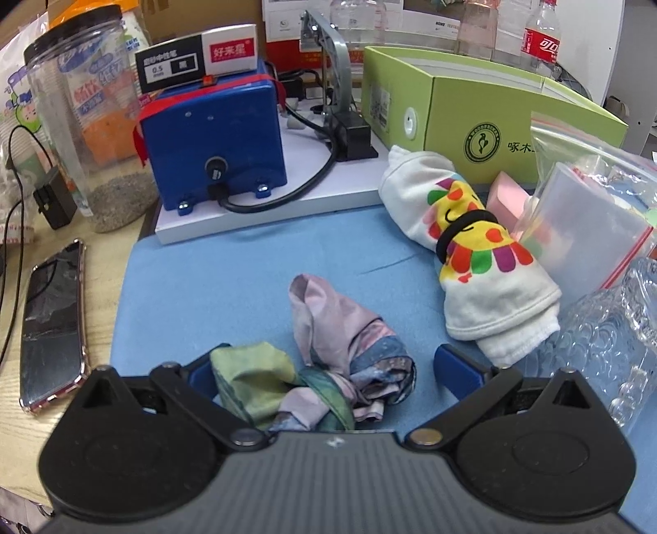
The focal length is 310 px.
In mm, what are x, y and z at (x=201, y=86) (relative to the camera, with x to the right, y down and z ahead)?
(-102, -138, 179)

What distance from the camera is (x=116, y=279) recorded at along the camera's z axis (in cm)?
19.5

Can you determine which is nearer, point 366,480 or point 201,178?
point 366,480

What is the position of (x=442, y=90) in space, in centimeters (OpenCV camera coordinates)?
(6.9, -12.0, 16.7)

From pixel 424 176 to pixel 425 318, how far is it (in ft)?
0.30

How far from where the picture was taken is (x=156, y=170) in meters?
0.18

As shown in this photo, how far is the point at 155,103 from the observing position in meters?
0.16

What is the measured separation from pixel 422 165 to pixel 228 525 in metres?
0.21

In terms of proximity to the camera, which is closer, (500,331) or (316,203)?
(500,331)

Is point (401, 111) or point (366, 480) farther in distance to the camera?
point (401, 111)

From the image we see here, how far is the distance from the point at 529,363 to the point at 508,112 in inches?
7.09

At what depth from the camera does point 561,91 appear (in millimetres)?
279

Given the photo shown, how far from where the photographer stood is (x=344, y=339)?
0.428ft

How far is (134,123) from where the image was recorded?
0.20 m

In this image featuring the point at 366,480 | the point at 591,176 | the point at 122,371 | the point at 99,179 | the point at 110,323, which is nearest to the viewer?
the point at 366,480

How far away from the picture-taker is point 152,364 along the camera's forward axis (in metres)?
0.15

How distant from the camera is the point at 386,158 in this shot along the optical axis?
0.26 metres

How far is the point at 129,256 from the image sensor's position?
0.20 meters

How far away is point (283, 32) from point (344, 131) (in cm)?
24.8

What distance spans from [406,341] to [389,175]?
114 millimetres

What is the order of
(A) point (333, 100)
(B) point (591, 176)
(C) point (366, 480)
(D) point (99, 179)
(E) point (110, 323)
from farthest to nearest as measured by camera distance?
(A) point (333, 100)
(D) point (99, 179)
(E) point (110, 323)
(B) point (591, 176)
(C) point (366, 480)

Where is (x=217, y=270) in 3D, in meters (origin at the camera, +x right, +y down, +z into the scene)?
(-0.080, -0.002, 0.191)

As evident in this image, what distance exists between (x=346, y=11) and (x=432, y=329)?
34.0 cm
